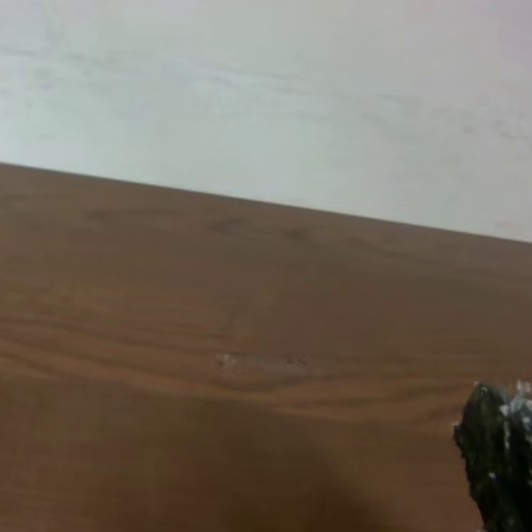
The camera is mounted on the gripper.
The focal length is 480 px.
<question>Is the wooden side board at column 217, row 352 inside 20 inches of the manipulator's finger tips? Write 1 for yes and 0 for no.</question>
<answer>1</answer>
